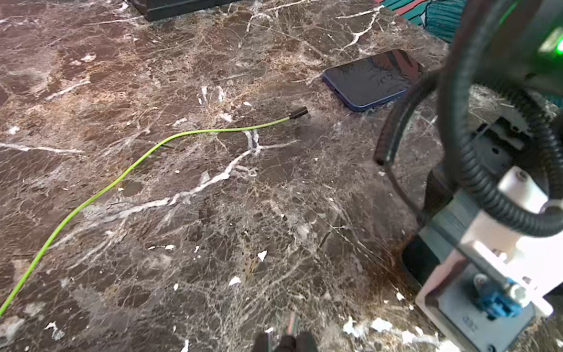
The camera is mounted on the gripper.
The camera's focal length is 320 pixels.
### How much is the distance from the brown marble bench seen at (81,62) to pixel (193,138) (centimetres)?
15.5 centimetres.

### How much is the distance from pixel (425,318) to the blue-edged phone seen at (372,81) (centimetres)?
26.5 centimetres.

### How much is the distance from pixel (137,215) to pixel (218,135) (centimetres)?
10.4 centimetres.

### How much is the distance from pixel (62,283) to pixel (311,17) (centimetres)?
44.1 centimetres.

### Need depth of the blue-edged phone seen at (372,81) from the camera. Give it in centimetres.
40.3 centimetres.

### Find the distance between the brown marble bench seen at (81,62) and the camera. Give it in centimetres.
34.1 centimetres.

